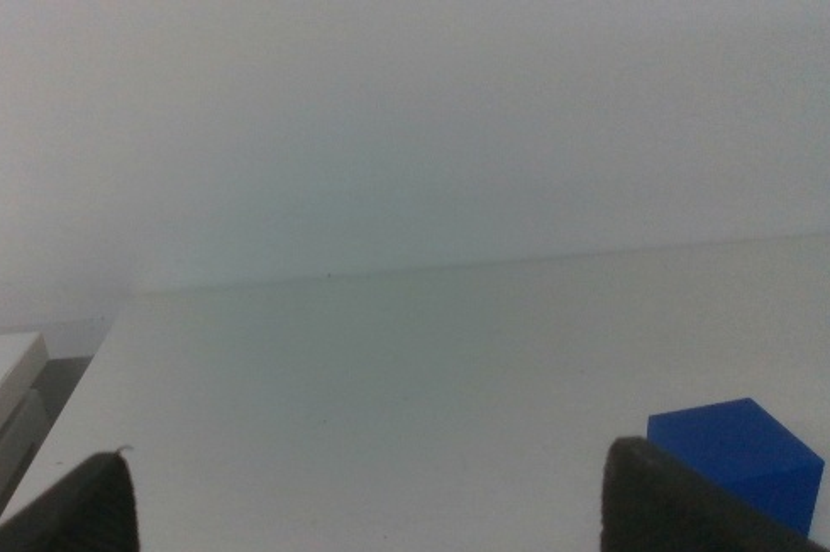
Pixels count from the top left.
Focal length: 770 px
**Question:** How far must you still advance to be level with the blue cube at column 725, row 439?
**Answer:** About 19.0 centimeters, forward only.

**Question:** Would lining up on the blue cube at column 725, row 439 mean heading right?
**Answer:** yep

